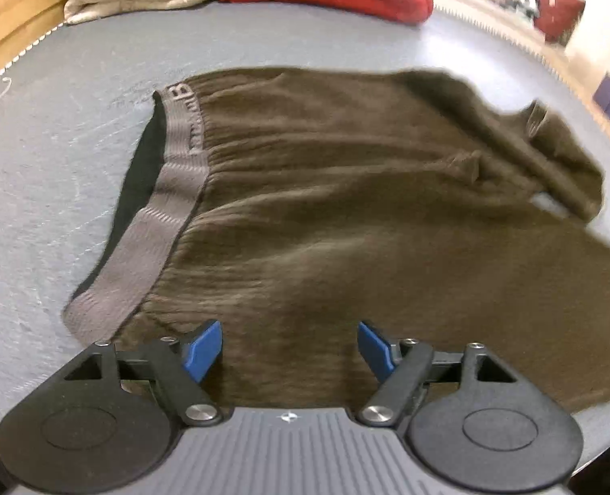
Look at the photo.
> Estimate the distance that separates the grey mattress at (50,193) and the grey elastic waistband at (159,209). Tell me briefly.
Looks like 16.4 cm.
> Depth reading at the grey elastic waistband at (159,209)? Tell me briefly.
Close to 19.5 cm.
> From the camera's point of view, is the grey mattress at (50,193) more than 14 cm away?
Yep.
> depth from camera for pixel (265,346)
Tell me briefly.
Roughly 16.7 cm from the viewpoint.
